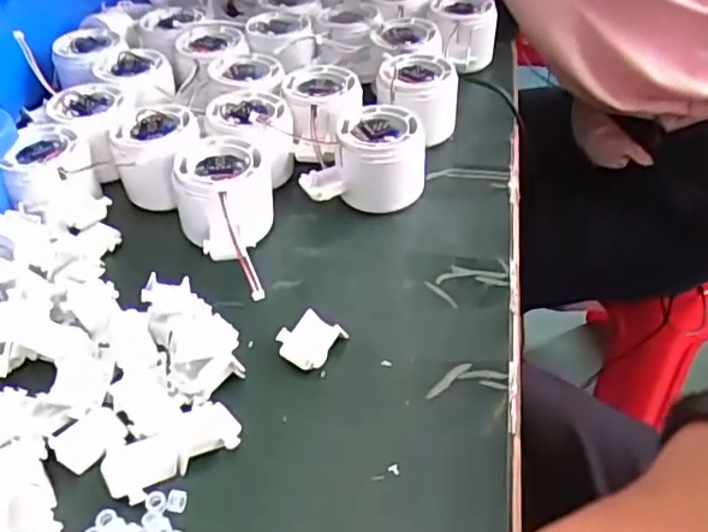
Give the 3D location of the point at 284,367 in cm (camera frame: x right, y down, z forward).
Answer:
(-3.6, 5.2, 35.8)

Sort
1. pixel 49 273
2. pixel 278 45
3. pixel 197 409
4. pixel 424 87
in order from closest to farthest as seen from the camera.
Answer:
pixel 197 409
pixel 49 273
pixel 424 87
pixel 278 45

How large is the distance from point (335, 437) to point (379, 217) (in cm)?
17.1

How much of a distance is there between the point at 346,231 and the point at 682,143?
0.43 m

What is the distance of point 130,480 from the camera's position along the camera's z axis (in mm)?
310

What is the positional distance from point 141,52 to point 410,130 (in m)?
0.23

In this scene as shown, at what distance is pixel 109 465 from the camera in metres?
0.32

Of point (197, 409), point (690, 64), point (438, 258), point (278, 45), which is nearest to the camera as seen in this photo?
point (197, 409)

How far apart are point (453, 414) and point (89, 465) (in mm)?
172

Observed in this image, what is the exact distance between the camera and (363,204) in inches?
17.79

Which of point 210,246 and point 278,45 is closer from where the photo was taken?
point 210,246

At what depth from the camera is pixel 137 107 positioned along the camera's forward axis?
0.47 metres

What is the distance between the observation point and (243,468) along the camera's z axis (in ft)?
1.04

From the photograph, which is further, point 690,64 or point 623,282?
point 623,282

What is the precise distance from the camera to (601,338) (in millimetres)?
1520

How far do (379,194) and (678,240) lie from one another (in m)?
0.46

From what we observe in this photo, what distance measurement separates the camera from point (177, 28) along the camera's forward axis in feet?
1.81

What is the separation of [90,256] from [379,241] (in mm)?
168

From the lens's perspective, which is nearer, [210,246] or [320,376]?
[320,376]

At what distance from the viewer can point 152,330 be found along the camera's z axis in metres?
0.37

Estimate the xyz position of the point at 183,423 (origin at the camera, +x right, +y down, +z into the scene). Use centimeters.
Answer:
(-8.1, 7.4, 32.8)

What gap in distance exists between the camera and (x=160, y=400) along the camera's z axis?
1.104ft

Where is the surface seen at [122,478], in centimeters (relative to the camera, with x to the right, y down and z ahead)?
(-10.4, 9.5, 31.0)
